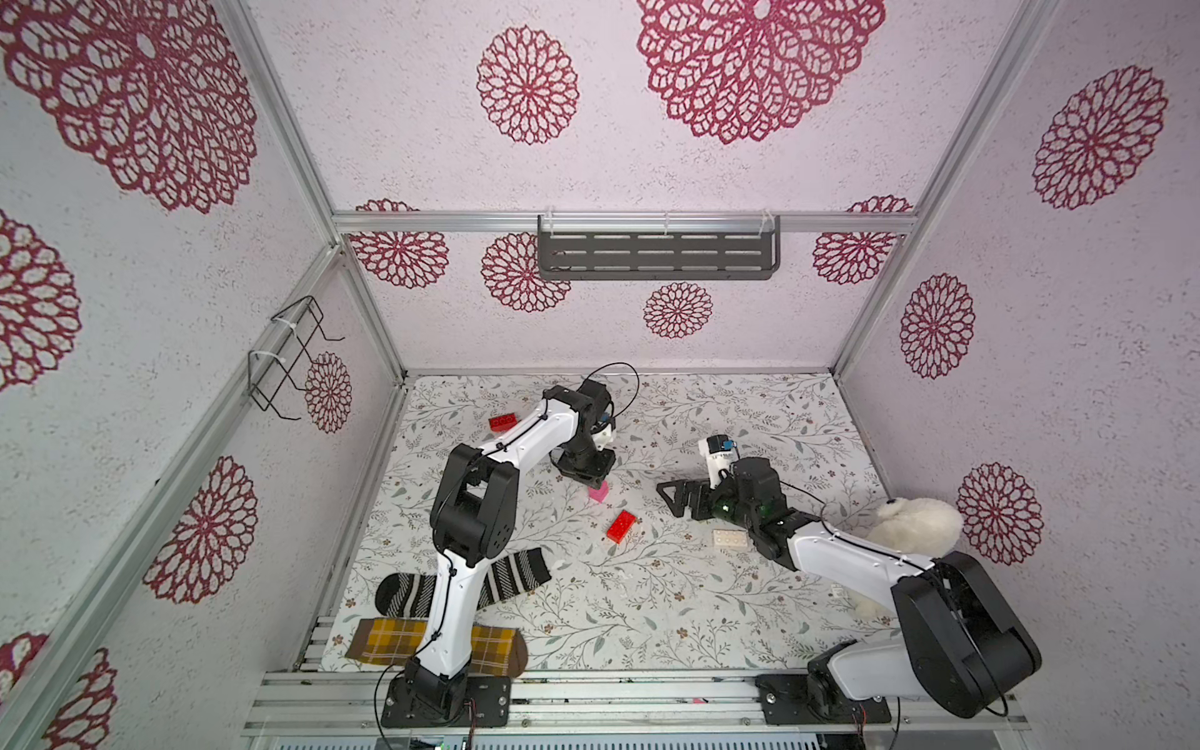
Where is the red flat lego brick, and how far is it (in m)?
(625, 522), 0.946 m
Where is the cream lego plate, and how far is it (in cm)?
(719, 537), 92.4 cm
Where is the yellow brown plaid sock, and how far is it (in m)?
(498, 651), 0.804 m
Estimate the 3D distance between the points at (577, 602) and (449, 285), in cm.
74.9
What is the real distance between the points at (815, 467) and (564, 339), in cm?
67.7
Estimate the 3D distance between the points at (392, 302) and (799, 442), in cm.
102.2
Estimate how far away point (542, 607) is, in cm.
85.6
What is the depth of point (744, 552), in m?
0.920
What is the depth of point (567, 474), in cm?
88.7
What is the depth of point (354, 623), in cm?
83.8
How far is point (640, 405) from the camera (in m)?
1.170
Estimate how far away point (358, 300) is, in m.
1.064
